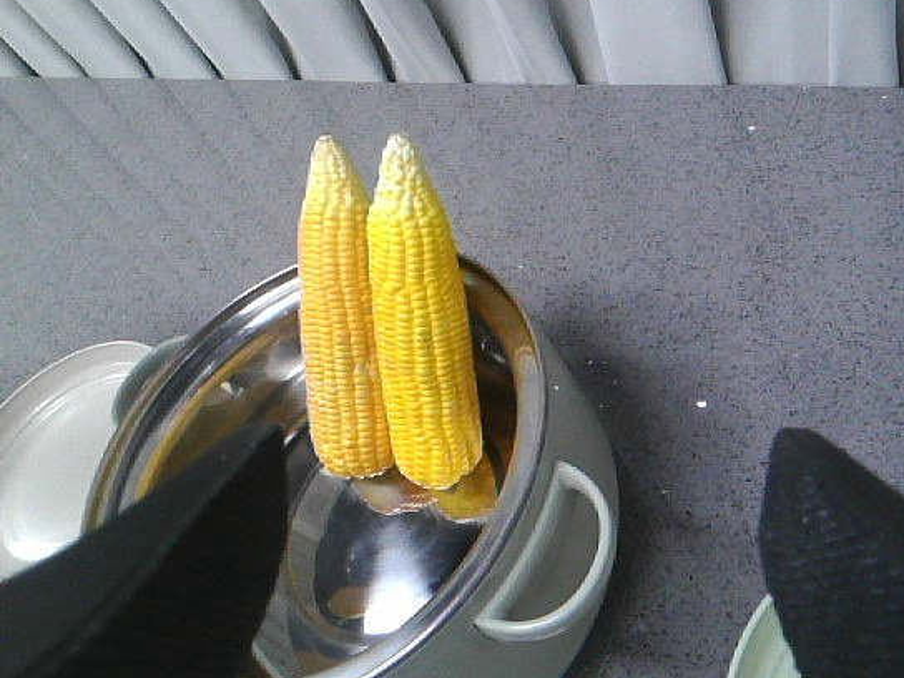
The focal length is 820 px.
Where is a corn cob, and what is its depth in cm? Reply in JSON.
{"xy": [416, 275], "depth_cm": 37.3}
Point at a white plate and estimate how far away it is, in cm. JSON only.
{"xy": [57, 427], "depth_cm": 63.9}
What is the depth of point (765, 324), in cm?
49.7
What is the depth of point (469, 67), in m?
0.762
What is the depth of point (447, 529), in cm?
44.1
